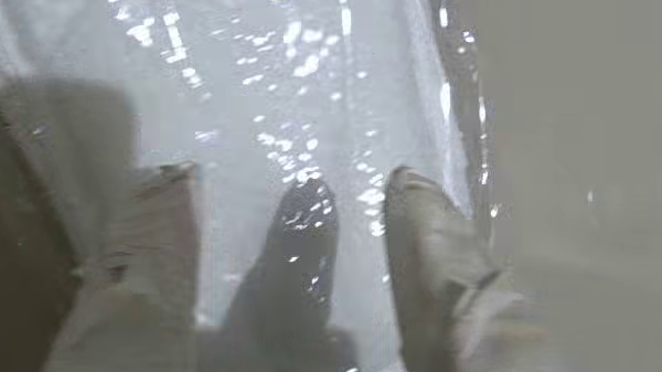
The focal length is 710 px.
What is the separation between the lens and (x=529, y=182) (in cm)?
20.6

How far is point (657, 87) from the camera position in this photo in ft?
0.719

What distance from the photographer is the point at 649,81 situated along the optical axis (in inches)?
8.59

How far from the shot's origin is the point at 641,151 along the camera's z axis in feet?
0.712

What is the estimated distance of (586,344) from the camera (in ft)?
0.687

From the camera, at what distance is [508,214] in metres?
0.204

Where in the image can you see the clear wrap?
(231,30)

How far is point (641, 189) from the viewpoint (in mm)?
217
